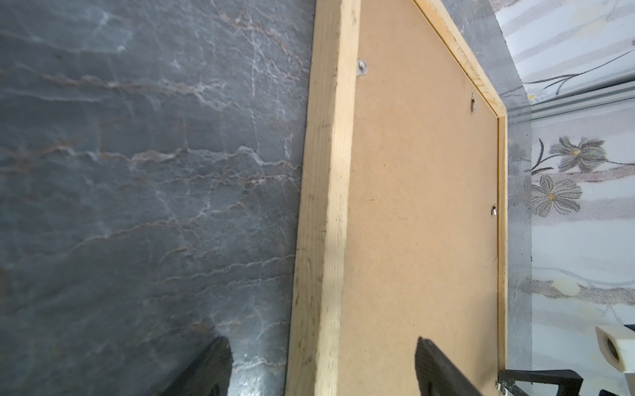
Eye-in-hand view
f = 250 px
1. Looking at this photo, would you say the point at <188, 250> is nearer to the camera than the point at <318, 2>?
yes
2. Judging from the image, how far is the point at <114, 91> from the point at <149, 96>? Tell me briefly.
Just about 9 millimeters.
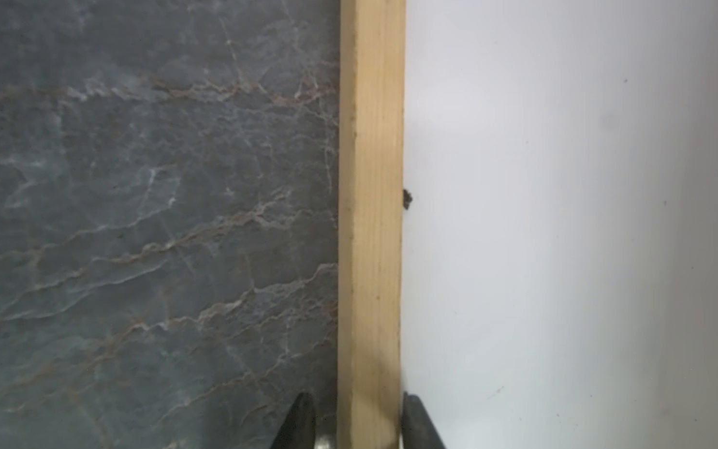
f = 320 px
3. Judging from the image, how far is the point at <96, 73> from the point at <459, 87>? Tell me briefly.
Just about 105 millimeters.
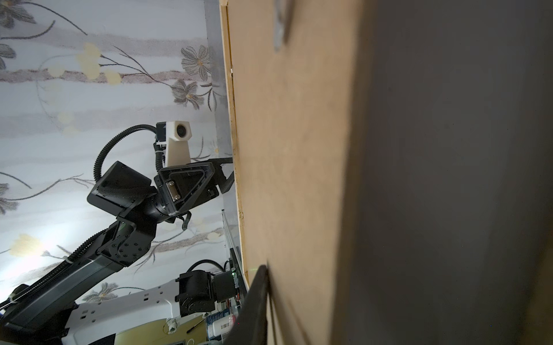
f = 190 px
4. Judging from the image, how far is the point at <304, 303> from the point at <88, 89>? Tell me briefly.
Just about 793 millimeters.
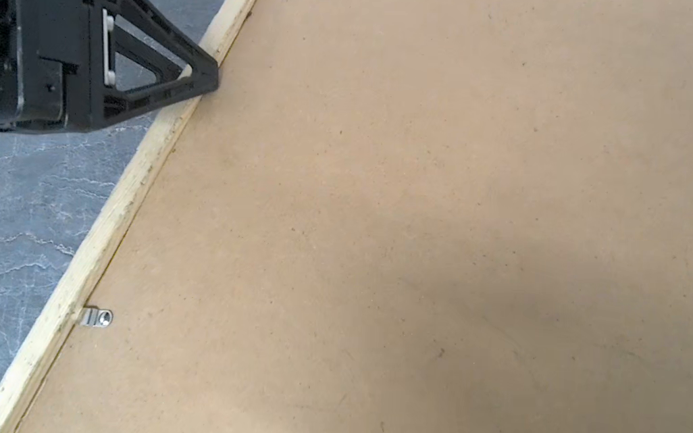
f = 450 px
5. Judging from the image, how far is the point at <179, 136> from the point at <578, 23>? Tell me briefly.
Just about 214 millimeters.
